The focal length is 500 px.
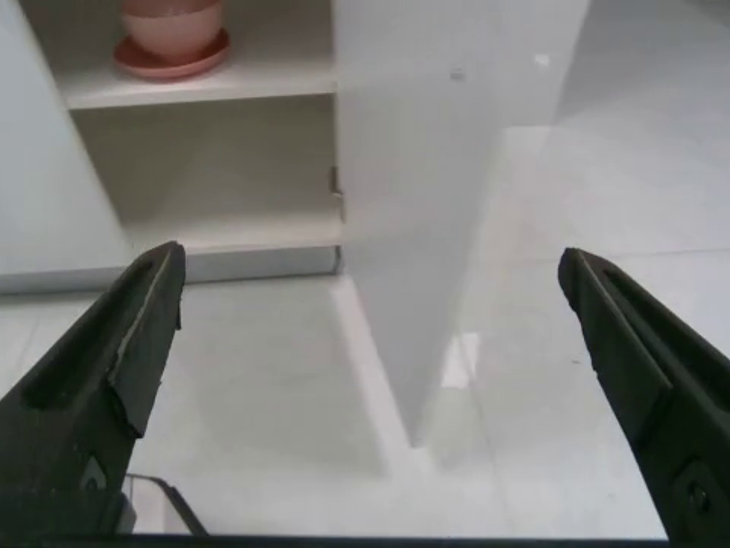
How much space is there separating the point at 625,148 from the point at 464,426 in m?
0.995

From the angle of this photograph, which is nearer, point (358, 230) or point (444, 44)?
point (444, 44)

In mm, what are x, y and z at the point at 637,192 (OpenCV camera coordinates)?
(671, -200, 1265)

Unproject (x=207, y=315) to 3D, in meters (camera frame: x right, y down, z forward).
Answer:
(-0.297, 0.080, 0.930)

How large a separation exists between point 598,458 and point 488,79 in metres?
0.679

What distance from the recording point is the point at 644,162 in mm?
1354

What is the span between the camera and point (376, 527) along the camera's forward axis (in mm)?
686

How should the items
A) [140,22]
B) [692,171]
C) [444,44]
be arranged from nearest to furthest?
[444,44] → [140,22] → [692,171]

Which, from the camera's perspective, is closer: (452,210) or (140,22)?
(452,210)

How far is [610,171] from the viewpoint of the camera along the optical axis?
4.331 ft

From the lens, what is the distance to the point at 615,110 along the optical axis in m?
1.536

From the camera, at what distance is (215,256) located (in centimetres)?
92.5

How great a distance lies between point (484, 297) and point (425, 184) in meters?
0.570

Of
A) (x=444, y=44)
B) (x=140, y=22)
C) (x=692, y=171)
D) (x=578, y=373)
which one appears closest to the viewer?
(x=444, y=44)

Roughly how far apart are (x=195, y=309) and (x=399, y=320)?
1.507 ft

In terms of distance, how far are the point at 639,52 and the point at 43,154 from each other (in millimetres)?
1925

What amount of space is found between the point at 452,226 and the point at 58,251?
708 mm

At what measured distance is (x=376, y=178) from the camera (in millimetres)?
632

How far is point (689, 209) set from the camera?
1232 mm

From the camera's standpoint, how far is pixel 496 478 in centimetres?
75.4

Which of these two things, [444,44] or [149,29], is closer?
[444,44]

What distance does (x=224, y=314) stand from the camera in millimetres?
935

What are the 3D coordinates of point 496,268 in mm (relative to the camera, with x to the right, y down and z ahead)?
(273, -10, 1059)
